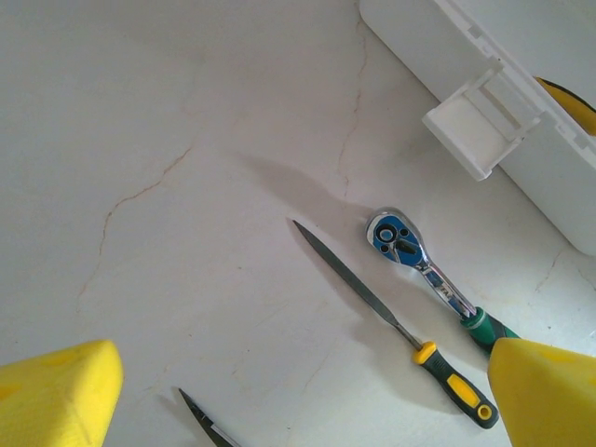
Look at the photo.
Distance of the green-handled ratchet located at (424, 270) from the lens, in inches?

9.1 in

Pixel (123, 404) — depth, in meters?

0.219 m

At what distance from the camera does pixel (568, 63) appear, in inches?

10.7 in

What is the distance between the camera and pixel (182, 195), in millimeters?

240 mm

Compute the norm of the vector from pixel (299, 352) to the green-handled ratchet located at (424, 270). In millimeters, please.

94 mm

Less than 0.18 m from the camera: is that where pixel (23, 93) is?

no

